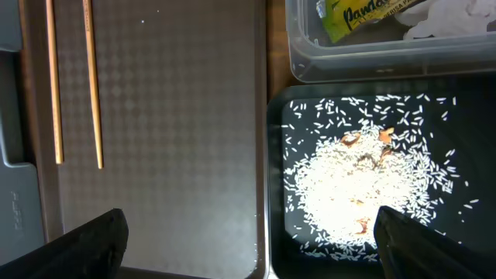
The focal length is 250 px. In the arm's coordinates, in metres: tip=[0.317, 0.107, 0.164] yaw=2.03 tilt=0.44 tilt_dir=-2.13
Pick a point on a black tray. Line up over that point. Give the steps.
Black tray: at (466, 132)
Going straight down, the gripper lands at: (285, 162)
Error right in the picture ≈ 0.160 m
Error up in the picture ≈ 0.035 m
Picture right, in the arm's axes = (cos(yaw), sin(yaw)) = (cos(2.03), sin(2.03)) = (-0.443, 0.896)
Picture up, in the arm's axes = (-sin(yaw), cos(yaw)) = (-0.896, -0.443)
Move = error right * picture right + error up * picture up = 0.160 * (-0.443, 0.896) + 0.035 * (-0.896, -0.443) = (-0.102, 0.128) m
Target = tip + move = (0.317, 0.107) + (-0.102, 0.128) = (0.215, 0.235) m
Distance to move = sqrt((-0.102)^2 + 0.128^2) = 0.164 m
Lined up before moving (within 0.02 m)? 0.164 >= 0.02, so no
